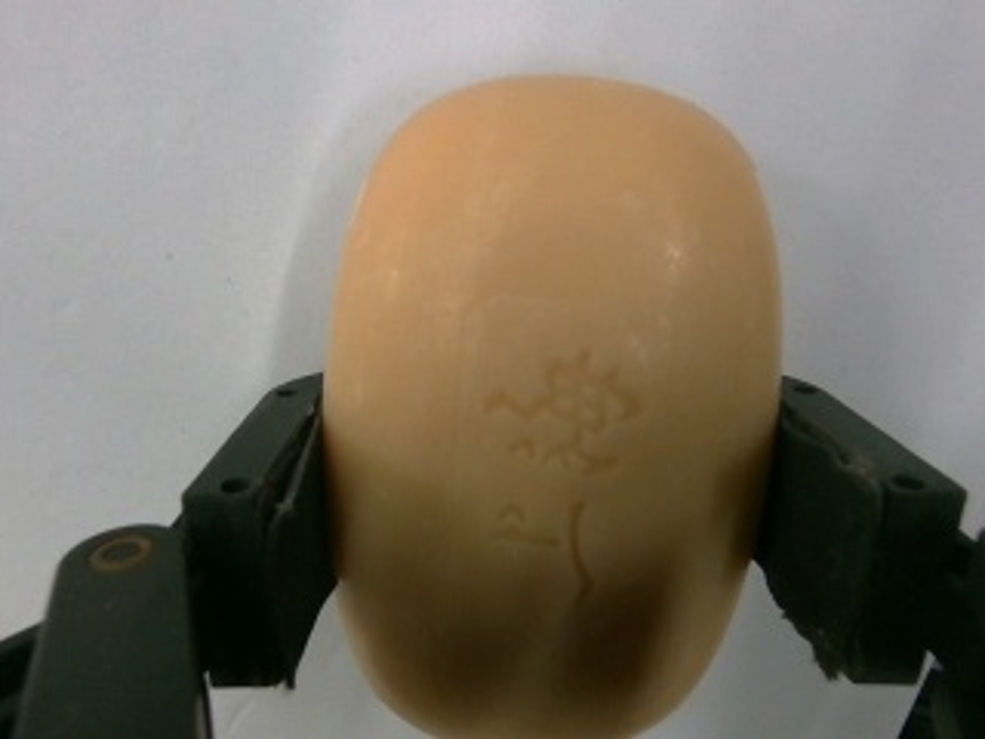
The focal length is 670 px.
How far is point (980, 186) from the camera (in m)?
0.108
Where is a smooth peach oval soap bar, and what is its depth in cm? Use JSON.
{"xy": [552, 364], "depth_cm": 7.4}
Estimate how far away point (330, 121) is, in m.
0.104
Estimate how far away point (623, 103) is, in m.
0.078
